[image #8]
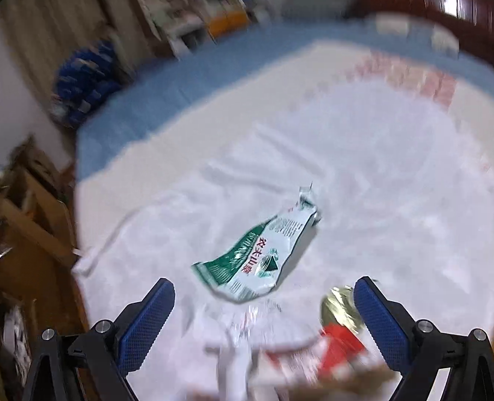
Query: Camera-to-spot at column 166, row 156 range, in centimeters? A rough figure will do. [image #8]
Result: Around 46 centimetres.
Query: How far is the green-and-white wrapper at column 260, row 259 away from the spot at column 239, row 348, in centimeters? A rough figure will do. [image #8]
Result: About 11 centimetres, straight-line.
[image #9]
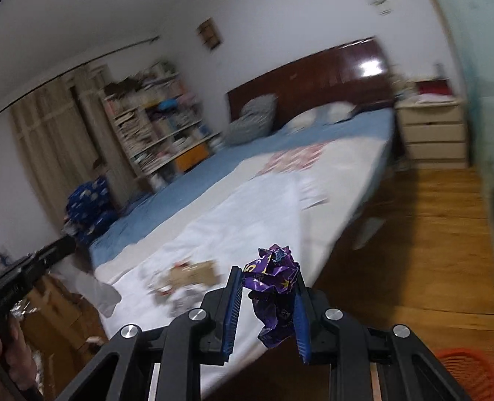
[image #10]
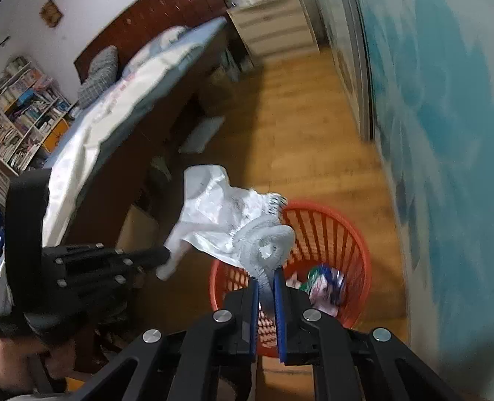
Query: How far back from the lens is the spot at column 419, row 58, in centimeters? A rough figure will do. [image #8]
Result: Around 44 centimetres.
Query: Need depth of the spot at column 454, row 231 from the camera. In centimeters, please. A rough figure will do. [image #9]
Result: It's 82 centimetres away.
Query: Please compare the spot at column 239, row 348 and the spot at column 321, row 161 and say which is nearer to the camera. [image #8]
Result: The spot at column 239, row 348 is closest.
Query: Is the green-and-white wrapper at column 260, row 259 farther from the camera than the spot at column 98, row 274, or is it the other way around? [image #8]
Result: That would be the spot at column 98, row 274.
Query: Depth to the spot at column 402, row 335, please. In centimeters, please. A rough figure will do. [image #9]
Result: I'd say 6 centimetres.
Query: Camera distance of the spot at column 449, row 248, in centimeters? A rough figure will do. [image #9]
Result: I'd say 77 centimetres.
